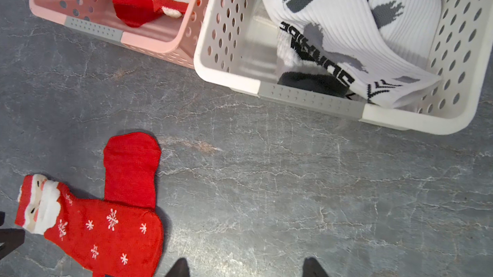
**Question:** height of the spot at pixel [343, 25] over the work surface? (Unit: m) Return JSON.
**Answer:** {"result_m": 0.057}

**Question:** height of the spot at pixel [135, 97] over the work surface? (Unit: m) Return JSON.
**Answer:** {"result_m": 0.000}

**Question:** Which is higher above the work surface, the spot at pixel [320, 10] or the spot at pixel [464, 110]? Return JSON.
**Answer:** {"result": "spot at pixel [464, 110]"}

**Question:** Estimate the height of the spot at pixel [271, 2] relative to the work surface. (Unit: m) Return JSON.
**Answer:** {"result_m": 0.062}

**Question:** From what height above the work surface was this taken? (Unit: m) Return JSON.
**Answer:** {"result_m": 0.265}

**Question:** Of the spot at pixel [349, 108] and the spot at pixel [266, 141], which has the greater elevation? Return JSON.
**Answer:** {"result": "spot at pixel [349, 108]"}

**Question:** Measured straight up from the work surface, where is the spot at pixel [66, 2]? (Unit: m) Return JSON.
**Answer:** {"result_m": 0.067}

